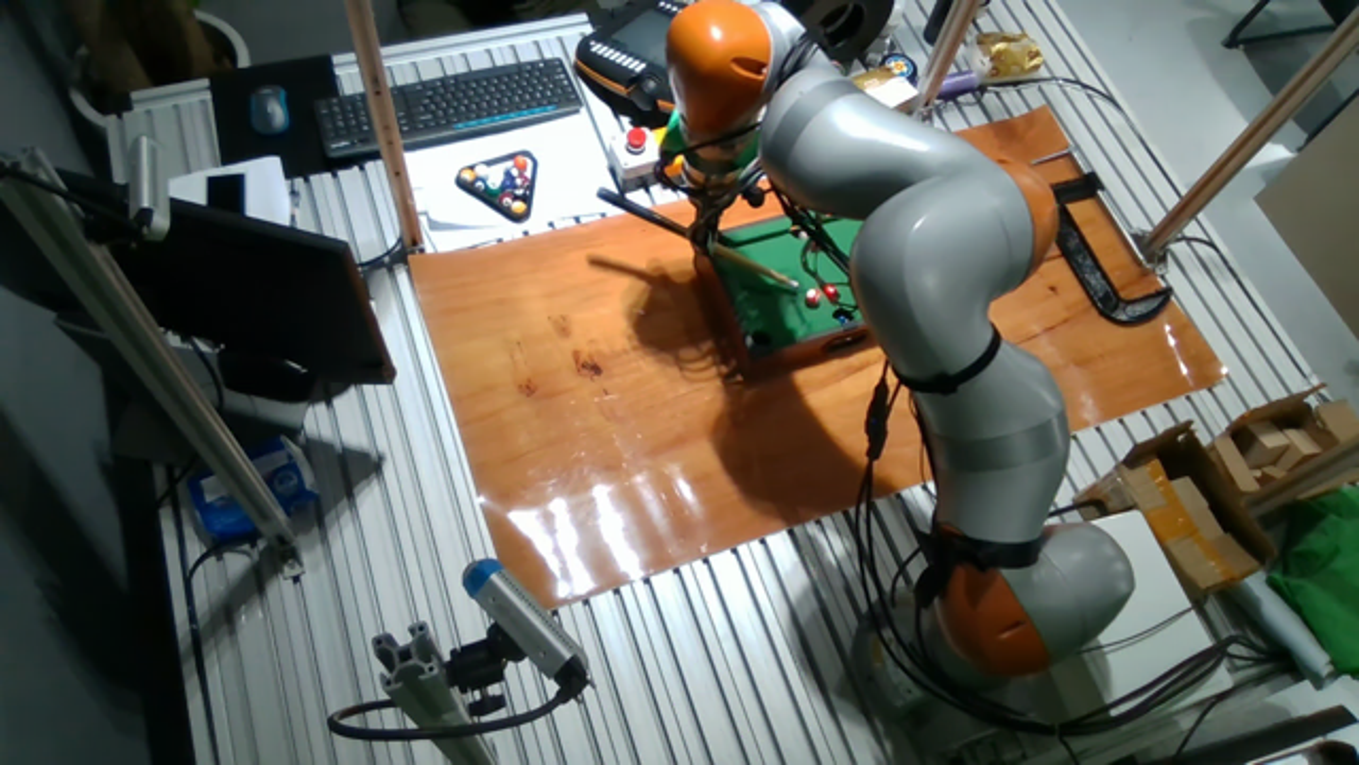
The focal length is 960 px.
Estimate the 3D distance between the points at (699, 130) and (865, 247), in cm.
38.2
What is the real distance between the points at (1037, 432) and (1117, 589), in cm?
20.6
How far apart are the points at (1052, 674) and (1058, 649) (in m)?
0.032
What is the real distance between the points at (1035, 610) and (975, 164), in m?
0.437
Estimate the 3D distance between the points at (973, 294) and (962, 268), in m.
0.028
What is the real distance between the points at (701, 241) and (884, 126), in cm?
43.9
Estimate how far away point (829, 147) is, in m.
0.979
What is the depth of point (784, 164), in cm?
101.8
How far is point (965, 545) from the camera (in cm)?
95.7
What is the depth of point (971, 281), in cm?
87.2
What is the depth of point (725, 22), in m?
1.084
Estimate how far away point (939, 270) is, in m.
0.862
